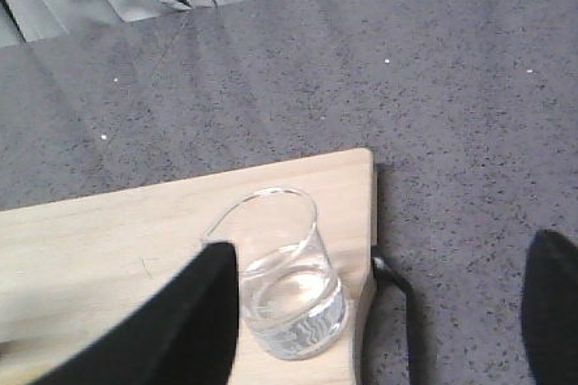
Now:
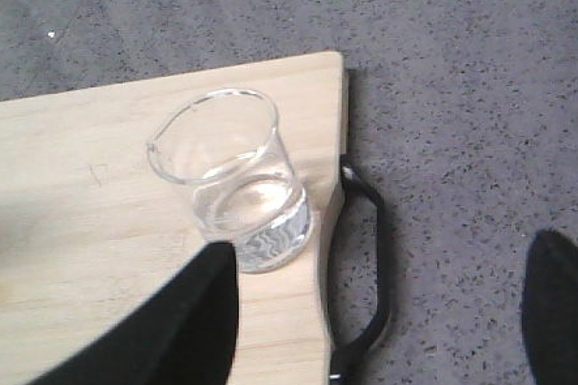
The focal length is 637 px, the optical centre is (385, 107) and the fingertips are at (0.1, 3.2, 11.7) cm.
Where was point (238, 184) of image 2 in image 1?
[279, 275]
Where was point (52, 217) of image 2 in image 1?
[107, 309]
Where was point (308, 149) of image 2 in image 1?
[341, 241]
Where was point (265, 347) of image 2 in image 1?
out of view
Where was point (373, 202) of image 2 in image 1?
[403, 291]
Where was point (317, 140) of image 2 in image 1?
[349, 232]
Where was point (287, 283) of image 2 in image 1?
[326, 369]
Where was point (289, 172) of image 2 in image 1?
[326, 264]
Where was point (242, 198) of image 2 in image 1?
[283, 288]
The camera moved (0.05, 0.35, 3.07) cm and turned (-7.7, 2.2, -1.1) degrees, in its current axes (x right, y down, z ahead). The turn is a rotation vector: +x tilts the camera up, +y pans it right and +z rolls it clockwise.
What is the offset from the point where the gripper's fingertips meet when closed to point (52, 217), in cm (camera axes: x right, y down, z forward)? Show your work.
Match in image 1: (107, 309)
Lens distortion: small
Without the rotation = (107, 309) rotated by (7.7, -2.2, 1.1) degrees = (84, 215)
Parallax in x = 84 - 52 = 32 px
Pixels from centre = 84 - 385 = -301 px
Depth = (focal length · move right - pixels from centre · move ahead) / parallax = (637 · 0.05 - (-301) · 3.07) / 32 = (31.85 - (-924.07)) / 32 = 955.92 / 32 = 29.9 cm
Right of the camera ≈ -15.4 cm
Down from the camera ≈ 5.1 cm
Offset = (right, down, depth) - fingertips = (-15.4, 5.1, 29.9) - (0.1, 3.2, 11.7) = (-15.5, 1.9, 18.2) cm
Between the fingers? no
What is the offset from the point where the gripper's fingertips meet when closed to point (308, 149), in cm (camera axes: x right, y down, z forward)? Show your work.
Match in image 1: (341, 241)
Lens distortion: small
Without the rotation = (341, 241) rotated by (7.7, -2.2, 1.1) degrees = (316, 153)
Parallax in x = 316 - 308 = 8 px, too small to triangulate
Depth ≈ 30.7 cm
Right of the camera = (x - centre x) · depth / focal length = (308 - 385) · 30.7 / 637 = -3.7 cm
Down from the camera = (y - centre y) · depth / focal length = (149 - 107) · 30.7 / 637 = 2.0 cm
Offset = (right, down, depth) - fingertips = (-3.7, 2.0, 30.7) - (0.1, 3.2, 11.7) = (-3.8, -1.2, 19.0) cm
Between the fingers? no
